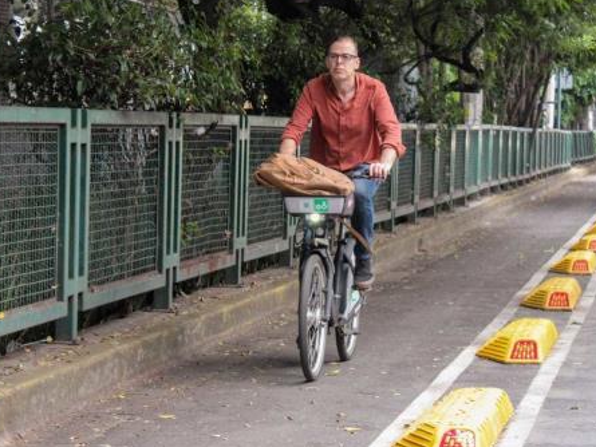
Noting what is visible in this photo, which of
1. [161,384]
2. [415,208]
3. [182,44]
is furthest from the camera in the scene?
[415,208]

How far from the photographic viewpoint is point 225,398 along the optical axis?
8.20 m

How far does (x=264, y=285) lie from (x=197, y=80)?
6.85ft

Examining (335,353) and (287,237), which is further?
(287,237)

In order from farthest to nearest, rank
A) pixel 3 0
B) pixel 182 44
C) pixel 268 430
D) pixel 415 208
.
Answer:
pixel 415 208, pixel 3 0, pixel 182 44, pixel 268 430

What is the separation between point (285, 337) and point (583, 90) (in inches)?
1951

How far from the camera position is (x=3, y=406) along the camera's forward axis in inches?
274

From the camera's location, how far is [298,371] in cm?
907

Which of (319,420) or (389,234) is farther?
(389,234)

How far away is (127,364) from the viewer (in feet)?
28.2

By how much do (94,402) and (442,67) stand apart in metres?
16.4

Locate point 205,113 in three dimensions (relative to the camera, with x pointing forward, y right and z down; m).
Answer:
(11.05, -0.72, -0.86)

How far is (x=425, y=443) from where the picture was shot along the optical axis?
6.69 m

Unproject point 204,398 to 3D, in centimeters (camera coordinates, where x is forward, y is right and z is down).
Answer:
(821, -54, 101)

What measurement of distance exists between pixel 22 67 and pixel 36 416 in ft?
10.2

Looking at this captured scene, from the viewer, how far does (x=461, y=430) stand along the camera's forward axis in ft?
22.0

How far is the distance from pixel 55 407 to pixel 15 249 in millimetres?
943

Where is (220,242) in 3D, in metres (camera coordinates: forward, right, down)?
(11.53, -0.63, 0.16)

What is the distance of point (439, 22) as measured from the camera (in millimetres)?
18590

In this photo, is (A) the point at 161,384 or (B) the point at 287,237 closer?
(A) the point at 161,384

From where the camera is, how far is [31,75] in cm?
963

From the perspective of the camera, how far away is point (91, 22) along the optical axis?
968 centimetres

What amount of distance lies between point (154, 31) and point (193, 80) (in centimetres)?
68
